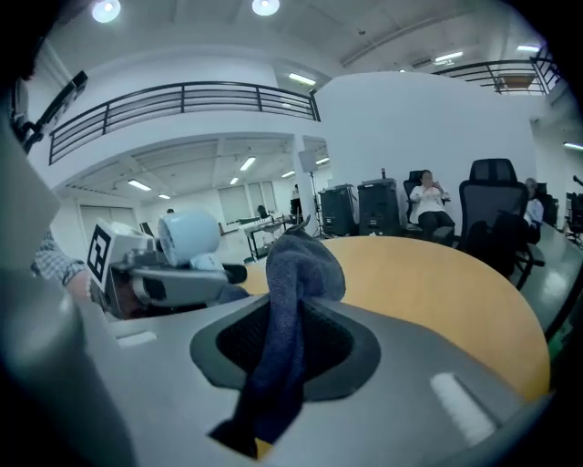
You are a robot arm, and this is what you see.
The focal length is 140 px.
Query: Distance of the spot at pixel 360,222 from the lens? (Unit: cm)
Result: 209.3 cm
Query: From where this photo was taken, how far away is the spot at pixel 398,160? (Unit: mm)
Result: 1782 mm
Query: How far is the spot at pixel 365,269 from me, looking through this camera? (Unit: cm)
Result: 42.1 cm
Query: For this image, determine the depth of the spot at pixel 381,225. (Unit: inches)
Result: 71.8 in
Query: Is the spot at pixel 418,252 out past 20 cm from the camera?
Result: yes
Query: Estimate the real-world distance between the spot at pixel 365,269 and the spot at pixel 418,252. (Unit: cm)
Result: 24.6 cm
